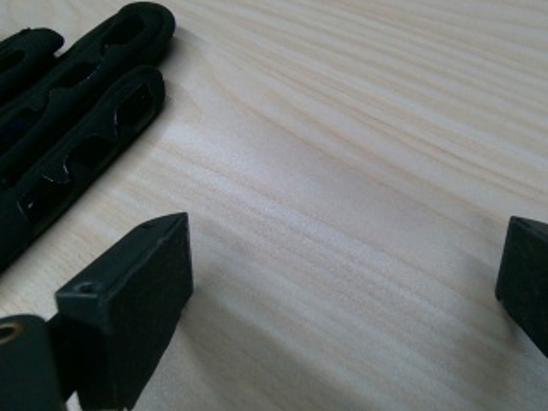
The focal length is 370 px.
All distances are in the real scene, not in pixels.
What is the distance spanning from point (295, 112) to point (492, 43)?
87 mm

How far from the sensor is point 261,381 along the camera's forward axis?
0.093 meters

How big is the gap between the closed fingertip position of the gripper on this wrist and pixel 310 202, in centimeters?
1.3

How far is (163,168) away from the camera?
12.6 centimetres

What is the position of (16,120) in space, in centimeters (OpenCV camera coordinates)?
(-8.1, -2.7, 12.5)

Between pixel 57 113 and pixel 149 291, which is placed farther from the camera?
pixel 57 113

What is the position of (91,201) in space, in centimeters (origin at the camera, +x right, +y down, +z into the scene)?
(-5.7, -0.1, 12.2)

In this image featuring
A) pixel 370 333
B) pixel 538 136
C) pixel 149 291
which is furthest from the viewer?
pixel 538 136

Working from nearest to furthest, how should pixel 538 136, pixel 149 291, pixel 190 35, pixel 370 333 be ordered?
pixel 149 291 → pixel 370 333 → pixel 538 136 → pixel 190 35

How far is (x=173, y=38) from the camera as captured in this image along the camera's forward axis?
0.511 ft

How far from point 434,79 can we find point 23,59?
0.483ft

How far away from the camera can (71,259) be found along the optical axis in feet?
0.372

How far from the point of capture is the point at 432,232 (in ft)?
0.353

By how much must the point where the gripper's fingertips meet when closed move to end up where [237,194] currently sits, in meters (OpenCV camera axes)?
(-0.030, -0.012, 0.008)

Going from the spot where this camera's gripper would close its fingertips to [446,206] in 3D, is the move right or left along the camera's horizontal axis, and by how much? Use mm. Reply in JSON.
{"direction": "right", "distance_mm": 34}

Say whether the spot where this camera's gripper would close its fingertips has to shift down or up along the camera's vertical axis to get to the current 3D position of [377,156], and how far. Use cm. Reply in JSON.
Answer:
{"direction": "up", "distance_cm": 2.5}

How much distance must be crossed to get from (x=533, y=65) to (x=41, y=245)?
0.599 ft

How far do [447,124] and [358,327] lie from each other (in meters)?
0.078

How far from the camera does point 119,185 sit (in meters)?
0.124

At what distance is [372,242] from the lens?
0.353 feet

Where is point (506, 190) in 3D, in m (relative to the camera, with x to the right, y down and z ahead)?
(0.074, -0.005, 0.112)

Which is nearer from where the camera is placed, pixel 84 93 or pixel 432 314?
pixel 432 314

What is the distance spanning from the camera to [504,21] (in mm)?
147

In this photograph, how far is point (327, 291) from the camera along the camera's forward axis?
10.2 centimetres

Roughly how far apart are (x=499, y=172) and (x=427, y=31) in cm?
7.0

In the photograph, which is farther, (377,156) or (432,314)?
(377,156)
